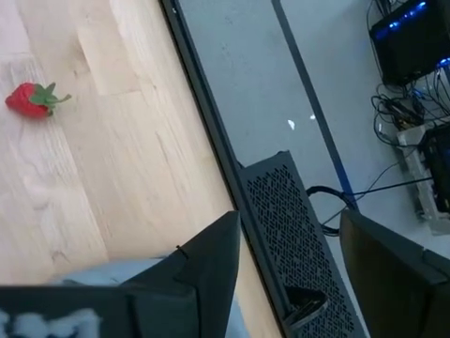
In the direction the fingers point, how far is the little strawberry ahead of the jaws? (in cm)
roughly 19.5 centimetres
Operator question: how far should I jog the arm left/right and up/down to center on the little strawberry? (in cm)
22.7 centimetres left, 1.7 centimetres up
